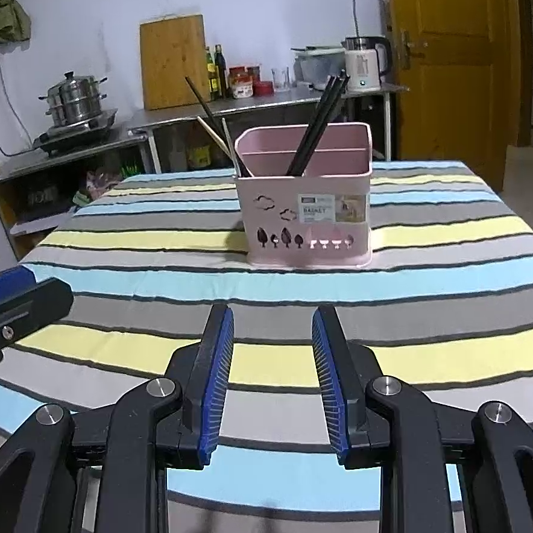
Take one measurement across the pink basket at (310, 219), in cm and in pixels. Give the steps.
True size ≈ 13.8 cm
Opposite edges: (239, 197), (369, 195)
Size in the image = √((369 − 239)² + (197 − 195)²) = 130 px
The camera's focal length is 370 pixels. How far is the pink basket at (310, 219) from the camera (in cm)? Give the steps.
Depth = focal length × true size ÷ size in the image = 370 × 13.8 ÷ 130 = 39.3 cm
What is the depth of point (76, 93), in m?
1.31
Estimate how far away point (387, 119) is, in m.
1.54
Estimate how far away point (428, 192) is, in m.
0.53
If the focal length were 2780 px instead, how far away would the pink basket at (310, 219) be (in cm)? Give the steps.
Depth = focal length × true size ÷ size in the image = 2780 × 13.8 ÷ 130 = 295.1 cm
